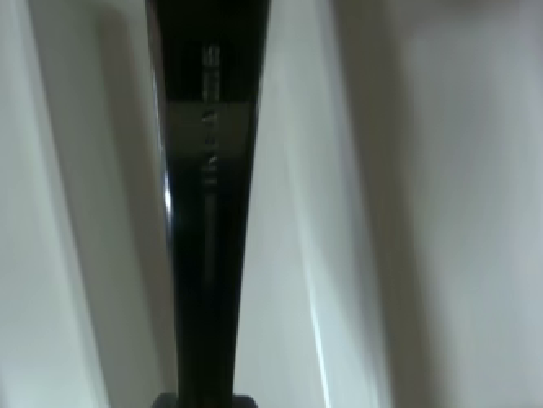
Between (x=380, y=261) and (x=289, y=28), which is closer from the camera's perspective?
(x=289, y=28)

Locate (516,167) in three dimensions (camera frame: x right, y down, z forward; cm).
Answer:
(10.3, -1.5, 24.1)

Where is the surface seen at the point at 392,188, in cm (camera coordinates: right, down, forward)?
(5.1, -0.6, 23.8)

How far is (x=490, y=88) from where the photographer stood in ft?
0.784

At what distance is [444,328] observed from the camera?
0.798ft

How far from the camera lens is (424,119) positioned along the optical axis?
23.8 centimetres

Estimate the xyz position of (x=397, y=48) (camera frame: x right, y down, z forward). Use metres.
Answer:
(0.052, -0.066, 0.235)

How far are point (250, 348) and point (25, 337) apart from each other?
4.13 inches

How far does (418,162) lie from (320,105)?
0.051 meters

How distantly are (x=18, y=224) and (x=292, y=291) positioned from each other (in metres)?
0.128

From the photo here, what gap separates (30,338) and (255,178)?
0.128 metres

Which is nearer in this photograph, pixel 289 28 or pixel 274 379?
pixel 289 28

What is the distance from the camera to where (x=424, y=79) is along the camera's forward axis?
23.7 centimetres

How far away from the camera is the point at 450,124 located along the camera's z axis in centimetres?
23.9

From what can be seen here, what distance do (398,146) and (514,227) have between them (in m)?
0.061

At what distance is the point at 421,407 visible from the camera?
0.803ft

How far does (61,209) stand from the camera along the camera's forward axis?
0.615ft

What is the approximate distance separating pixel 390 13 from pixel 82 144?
14.0 cm

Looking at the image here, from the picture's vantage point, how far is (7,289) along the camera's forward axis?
230 millimetres

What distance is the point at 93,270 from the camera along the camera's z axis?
0.200 m
